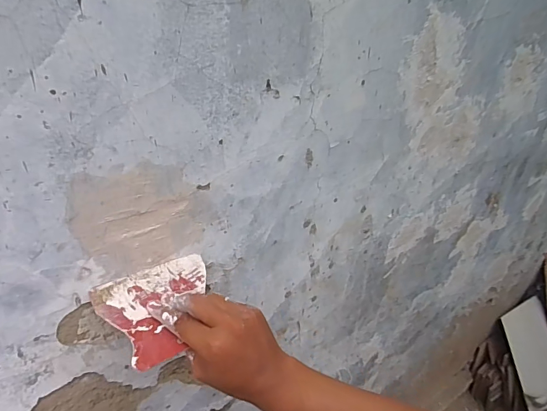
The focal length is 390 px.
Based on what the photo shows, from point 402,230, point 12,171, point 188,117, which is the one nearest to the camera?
point 12,171

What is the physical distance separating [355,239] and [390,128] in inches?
7.63

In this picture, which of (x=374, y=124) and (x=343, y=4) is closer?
(x=343, y=4)

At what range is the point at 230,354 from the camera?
36.3cm

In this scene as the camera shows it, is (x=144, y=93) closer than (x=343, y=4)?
Yes

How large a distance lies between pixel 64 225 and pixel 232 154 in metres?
0.181

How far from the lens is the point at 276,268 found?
574mm

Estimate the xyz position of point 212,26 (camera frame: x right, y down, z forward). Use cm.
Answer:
(-5.6, -16.4, 35.3)

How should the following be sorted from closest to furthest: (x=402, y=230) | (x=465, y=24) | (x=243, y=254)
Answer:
(x=243, y=254) < (x=465, y=24) < (x=402, y=230)

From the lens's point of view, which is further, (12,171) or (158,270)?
(158,270)

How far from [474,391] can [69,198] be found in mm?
1917

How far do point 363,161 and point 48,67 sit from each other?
1.381 feet

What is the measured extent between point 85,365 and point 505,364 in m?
1.725

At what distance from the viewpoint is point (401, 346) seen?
3.451ft

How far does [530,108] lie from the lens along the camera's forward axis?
2.775ft

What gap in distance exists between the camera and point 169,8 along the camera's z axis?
32.4 centimetres

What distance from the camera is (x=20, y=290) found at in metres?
0.361

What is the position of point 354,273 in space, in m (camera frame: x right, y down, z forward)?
(0.149, 0.127, 0.714)

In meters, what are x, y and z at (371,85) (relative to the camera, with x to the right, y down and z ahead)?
(0.130, -0.159, 0.511)

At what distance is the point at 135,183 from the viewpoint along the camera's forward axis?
37.8 centimetres

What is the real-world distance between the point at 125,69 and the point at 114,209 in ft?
0.436

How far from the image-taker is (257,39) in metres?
0.386

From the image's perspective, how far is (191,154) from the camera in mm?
399
